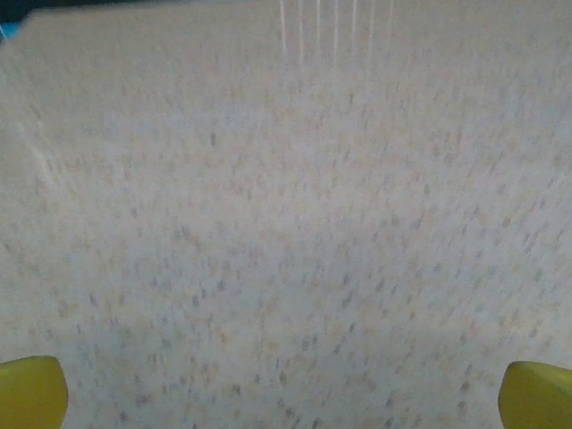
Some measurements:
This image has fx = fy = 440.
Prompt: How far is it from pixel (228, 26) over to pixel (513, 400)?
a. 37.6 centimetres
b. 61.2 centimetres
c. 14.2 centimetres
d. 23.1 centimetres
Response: a

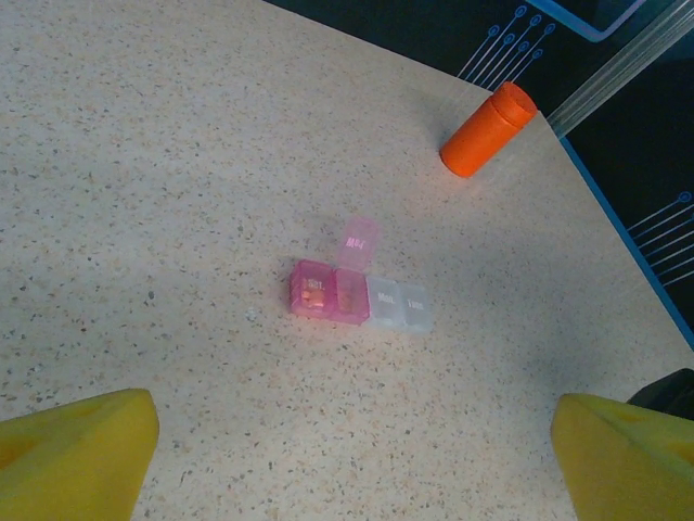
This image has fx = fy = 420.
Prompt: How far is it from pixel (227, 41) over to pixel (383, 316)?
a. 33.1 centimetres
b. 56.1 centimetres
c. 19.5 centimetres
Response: a

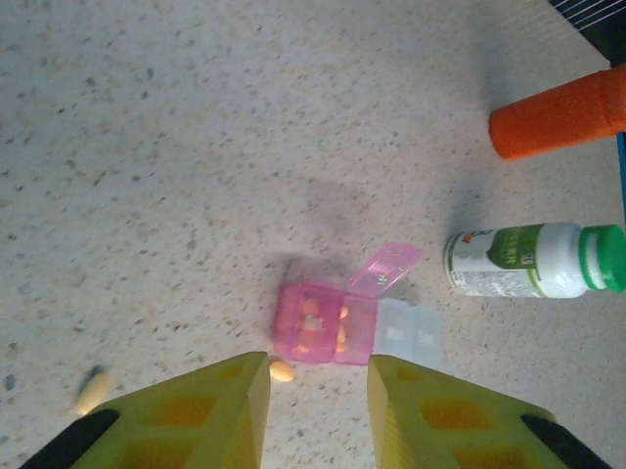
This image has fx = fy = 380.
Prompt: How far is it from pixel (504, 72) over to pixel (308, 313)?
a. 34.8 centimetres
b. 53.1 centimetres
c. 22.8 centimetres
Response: a

